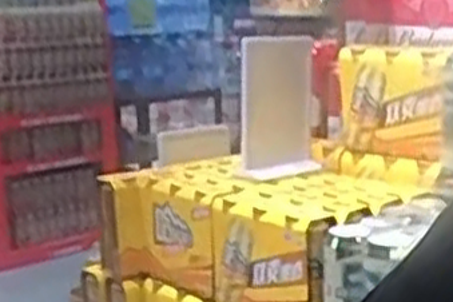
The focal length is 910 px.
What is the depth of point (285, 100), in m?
1.403
